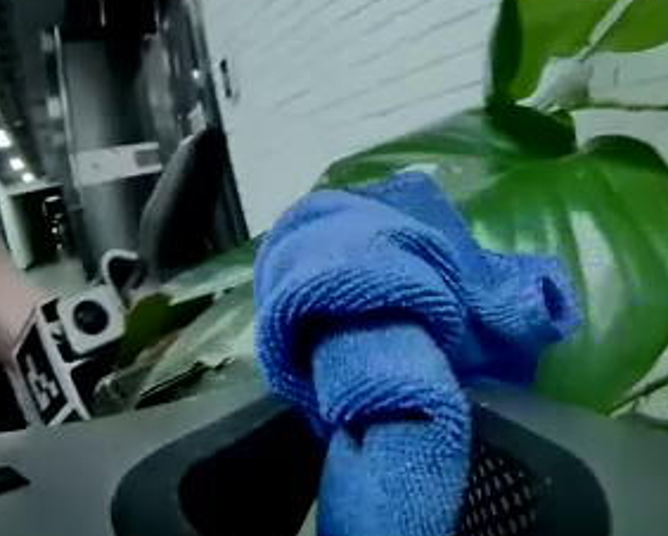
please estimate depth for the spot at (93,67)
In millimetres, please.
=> 2353 millimetres.
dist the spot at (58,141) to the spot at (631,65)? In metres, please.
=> 3.455 metres.
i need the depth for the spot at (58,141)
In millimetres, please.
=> 2417 millimetres.
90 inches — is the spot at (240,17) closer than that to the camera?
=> Yes.
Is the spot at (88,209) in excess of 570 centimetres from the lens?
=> No.
